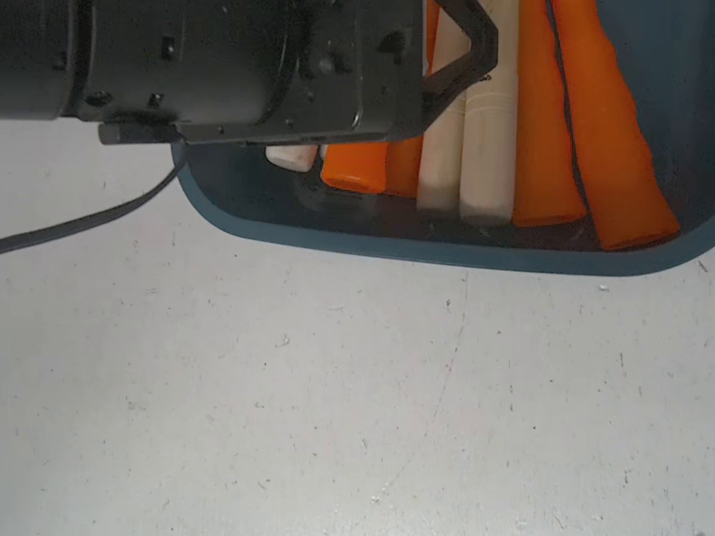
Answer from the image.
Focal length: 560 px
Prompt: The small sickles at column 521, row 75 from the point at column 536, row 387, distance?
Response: about 0.136m

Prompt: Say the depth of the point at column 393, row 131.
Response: about 0.157m

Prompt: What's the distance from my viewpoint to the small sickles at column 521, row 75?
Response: about 0.256m

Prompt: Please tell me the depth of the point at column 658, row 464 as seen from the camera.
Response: about 0.249m

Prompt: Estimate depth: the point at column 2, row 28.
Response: about 0.110m

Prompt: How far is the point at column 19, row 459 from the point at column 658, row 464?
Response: about 0.369m

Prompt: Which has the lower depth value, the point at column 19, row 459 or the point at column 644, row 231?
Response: the point at column 644, row 231

